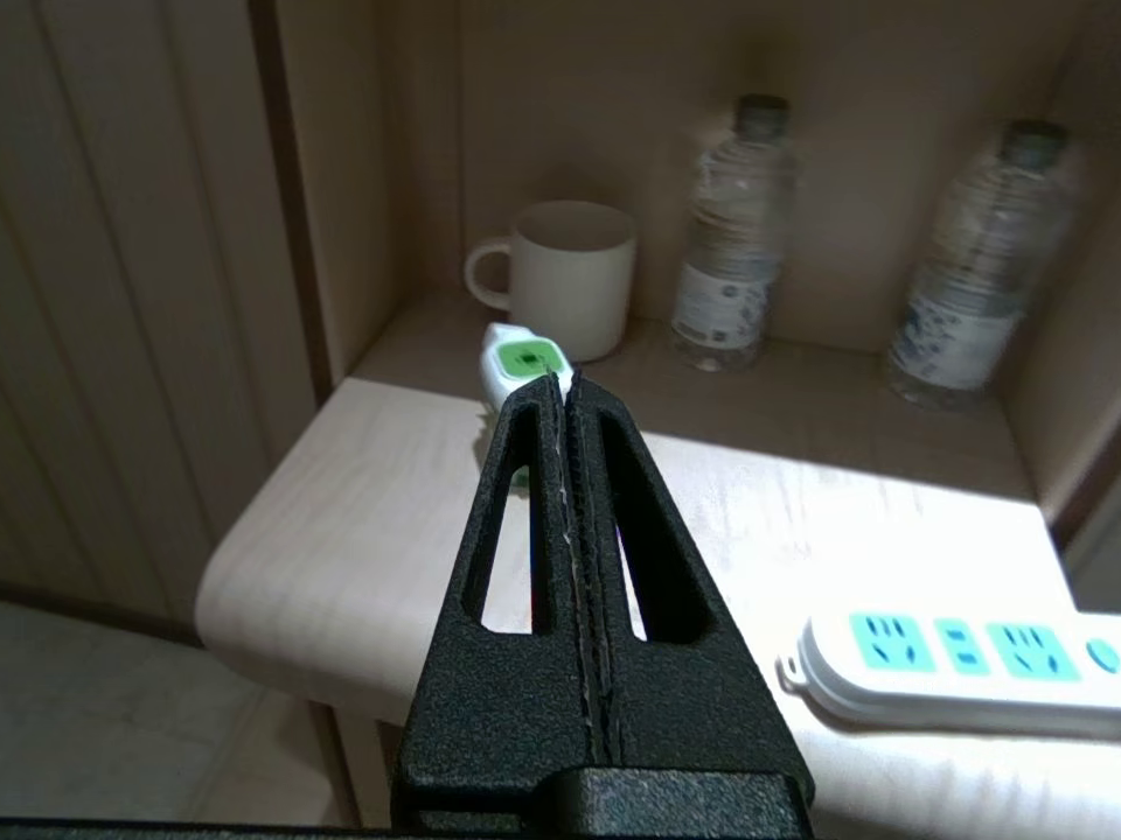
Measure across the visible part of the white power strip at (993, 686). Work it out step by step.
True size ≈ 5.0 cm
Endpoints: (991, 730), (997, 612)
Apparent size = √((997 − 991)² + (730 − 612)²) = 118 px
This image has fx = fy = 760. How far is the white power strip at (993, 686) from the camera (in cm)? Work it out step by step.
Distance = focal length × true size ÷ apparent size = 760 × 5.0 ÷ 118 = 32.2 cm
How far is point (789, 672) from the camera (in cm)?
33.5
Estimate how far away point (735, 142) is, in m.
0.453
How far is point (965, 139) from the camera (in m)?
0.449
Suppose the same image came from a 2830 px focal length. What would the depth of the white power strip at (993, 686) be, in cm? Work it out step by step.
Distance = focal length × true size ÷ apparent size = 2830 × 5.0 ÷ 118 = 119.9 cm
